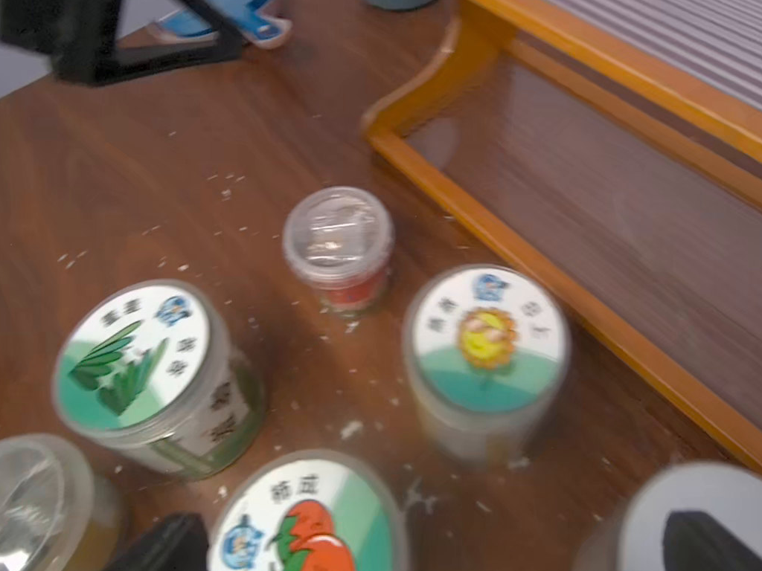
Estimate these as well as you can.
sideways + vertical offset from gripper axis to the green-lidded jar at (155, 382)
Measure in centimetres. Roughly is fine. Left: 14 centimetres, then down: 8 centimetres.
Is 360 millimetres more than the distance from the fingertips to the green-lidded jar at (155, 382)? Yes.
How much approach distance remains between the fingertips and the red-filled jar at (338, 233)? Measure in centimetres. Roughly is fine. Approx. 25 centimetres.
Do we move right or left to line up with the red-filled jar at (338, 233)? Left.
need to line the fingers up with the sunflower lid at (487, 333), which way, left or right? Right.
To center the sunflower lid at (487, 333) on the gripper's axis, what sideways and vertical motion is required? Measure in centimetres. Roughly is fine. Right: 4 centimetres, then down: 6 centimetres.
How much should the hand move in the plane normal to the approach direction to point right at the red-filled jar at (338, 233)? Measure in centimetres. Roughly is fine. Left: 5 centimetres, then down: 5 centimetres.
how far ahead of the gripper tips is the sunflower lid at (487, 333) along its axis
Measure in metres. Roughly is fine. Approx. 0.16 metres.
